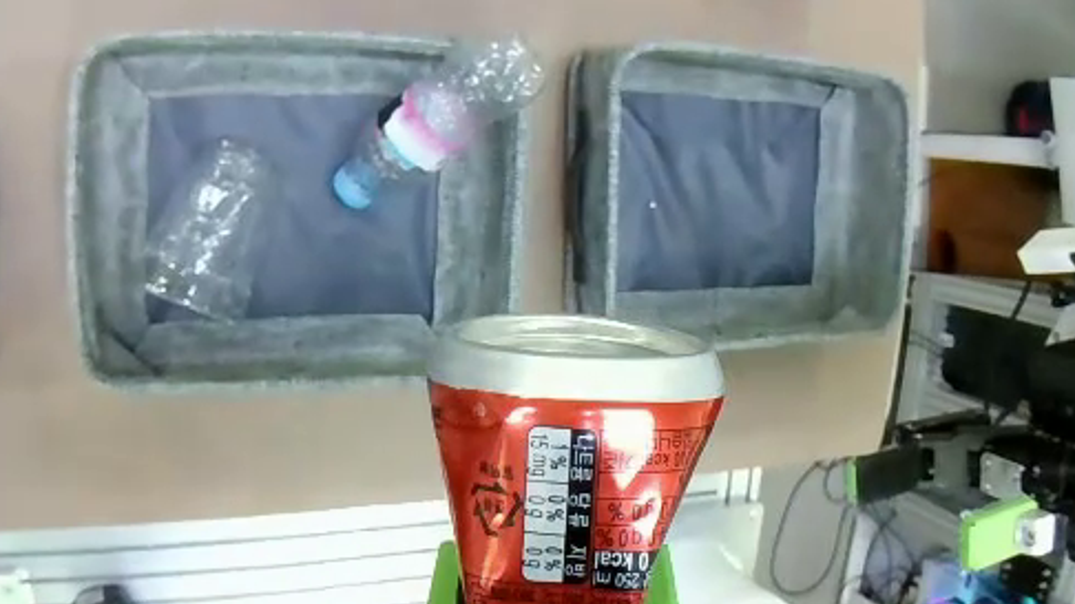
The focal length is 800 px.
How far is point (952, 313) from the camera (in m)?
1.684
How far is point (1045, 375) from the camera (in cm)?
33.4
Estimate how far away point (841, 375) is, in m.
0.739
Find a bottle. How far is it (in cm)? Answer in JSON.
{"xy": [485, 80], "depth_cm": 44.3}
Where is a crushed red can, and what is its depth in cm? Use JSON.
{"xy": [573, 423], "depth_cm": 10.9}
